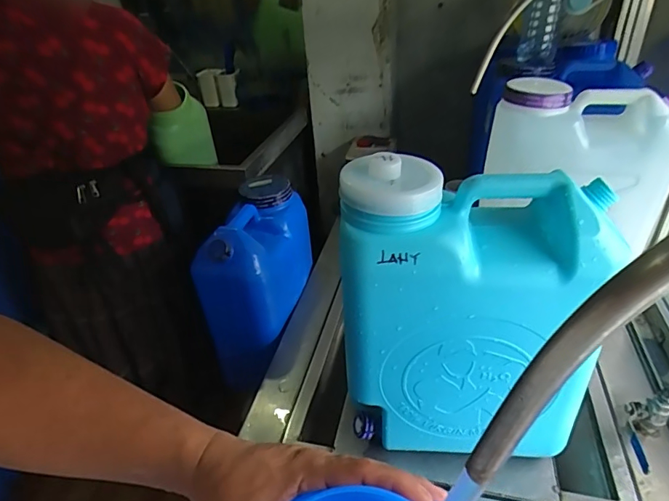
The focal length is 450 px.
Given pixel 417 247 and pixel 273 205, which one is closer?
pixel 417 247

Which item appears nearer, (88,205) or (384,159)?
(384,159)

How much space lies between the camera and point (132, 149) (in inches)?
40.50

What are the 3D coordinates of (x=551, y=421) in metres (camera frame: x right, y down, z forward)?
(0.295, 0.233, 0.618)

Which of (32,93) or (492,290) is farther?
(32,93)

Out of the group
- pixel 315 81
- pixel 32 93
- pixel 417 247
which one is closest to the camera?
pixel 417 247

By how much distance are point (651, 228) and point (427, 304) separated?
0.615 metres

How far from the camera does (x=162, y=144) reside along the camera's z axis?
45.56 inches

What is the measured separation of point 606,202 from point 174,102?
1006mm

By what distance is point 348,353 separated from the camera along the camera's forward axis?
62.6 centimetres

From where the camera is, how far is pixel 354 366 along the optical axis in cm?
62.3

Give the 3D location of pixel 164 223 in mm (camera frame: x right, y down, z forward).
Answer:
(-392, -63, 1050)

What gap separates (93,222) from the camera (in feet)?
3.059

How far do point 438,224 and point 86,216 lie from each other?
29.67 inches

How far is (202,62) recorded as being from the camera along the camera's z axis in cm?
166.2

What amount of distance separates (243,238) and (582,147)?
63.2cm

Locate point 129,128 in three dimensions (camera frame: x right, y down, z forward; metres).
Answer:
(-0.439, -0.261, 0.974)

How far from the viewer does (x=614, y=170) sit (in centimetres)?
78.6

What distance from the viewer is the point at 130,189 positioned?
988 millimetres

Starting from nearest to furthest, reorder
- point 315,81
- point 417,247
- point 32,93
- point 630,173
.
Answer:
point 417,247
point 630,173
point 32,93
point 315,81

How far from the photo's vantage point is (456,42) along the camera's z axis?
137.5 cm

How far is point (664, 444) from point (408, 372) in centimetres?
44.4

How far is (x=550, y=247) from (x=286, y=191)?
63.6 centimetres
